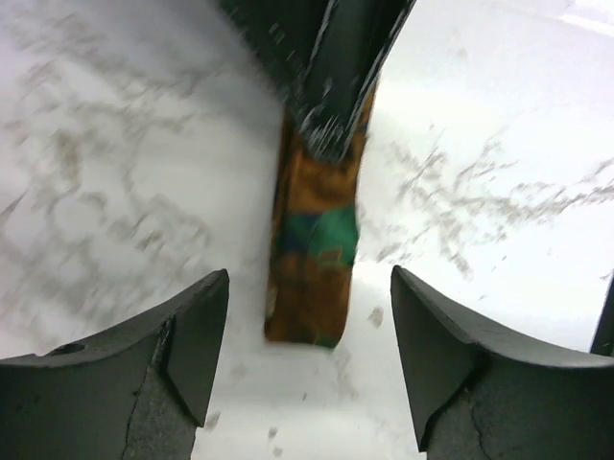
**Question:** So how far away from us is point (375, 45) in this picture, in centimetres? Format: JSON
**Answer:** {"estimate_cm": 12.7}

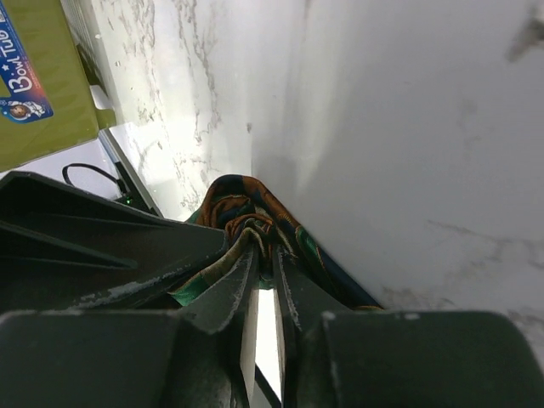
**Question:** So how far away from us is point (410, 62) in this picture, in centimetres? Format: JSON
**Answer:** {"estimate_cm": 7.0}

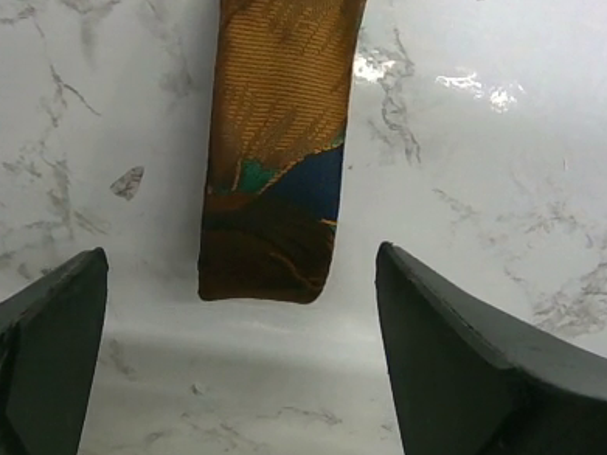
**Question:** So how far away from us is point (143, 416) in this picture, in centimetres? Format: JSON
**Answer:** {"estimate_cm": 20.3}

